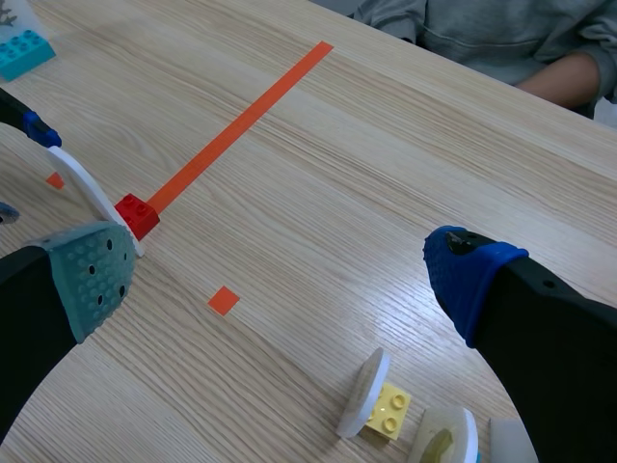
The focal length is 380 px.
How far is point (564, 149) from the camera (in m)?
0.398
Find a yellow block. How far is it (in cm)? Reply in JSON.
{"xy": [388, 414], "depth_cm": 26.1}
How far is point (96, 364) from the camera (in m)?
0.291
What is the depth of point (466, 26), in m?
0.608
